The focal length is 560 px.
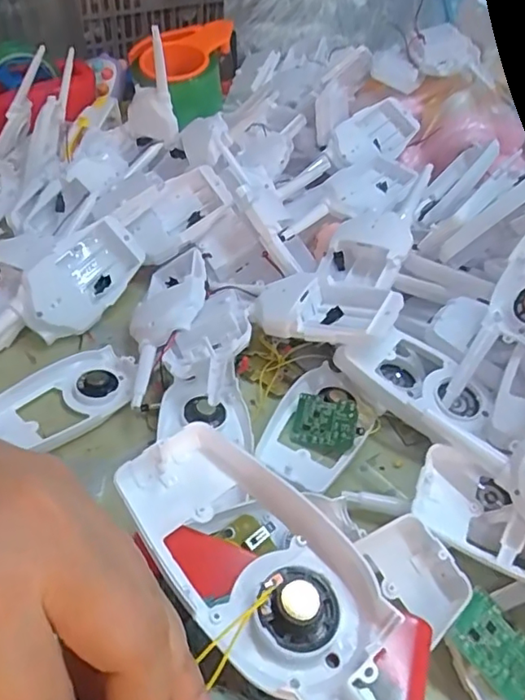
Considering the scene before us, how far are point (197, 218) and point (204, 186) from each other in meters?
0.033

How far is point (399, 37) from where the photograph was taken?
0.713 metres

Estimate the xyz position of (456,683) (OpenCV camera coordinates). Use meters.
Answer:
(0.092, 0.159, 0.279)

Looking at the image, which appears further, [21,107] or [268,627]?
[21,107]

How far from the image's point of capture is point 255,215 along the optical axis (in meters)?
0.448

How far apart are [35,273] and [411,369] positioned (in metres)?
0.288

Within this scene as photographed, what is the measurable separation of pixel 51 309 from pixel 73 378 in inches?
2.26

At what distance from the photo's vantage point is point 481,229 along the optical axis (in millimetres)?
413

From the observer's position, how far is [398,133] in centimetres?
58.9

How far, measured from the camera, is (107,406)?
1.261 feet

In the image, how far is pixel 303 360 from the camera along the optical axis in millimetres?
420

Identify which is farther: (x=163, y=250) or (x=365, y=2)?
(x=365, y=2)

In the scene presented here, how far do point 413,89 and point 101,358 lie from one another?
17.92 inches

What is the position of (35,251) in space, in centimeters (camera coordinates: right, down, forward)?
(-17.9, -7.7, 43.0)

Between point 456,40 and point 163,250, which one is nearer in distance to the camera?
point 163,250

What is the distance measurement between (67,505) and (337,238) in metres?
0.355

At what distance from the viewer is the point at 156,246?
1.564ft

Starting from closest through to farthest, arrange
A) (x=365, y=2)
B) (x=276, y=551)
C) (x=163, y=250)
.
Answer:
(x=276, y=551) < (x=163, y=250) < (x=365, y=2)

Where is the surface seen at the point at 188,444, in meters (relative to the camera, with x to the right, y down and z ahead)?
(-0.033, 0.041, 0.246)

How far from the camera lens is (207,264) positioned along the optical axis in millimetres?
481

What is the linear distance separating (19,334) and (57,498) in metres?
0.322

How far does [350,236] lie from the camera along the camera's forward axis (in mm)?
451

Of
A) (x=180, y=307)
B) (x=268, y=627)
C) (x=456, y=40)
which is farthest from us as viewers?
(x=456, y=40)
